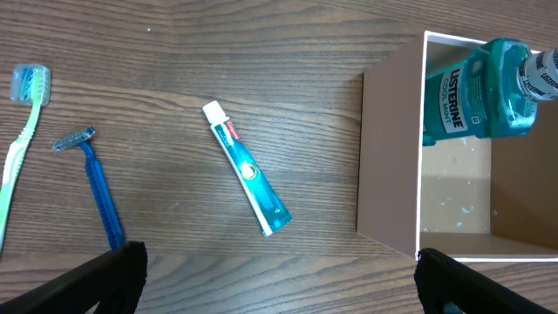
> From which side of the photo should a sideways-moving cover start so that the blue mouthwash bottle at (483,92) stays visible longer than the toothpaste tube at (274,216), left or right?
left
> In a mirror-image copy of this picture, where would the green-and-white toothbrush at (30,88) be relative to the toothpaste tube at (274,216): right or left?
right
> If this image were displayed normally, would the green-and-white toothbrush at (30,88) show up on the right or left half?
left
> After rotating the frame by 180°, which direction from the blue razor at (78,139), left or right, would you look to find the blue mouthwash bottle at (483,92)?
left
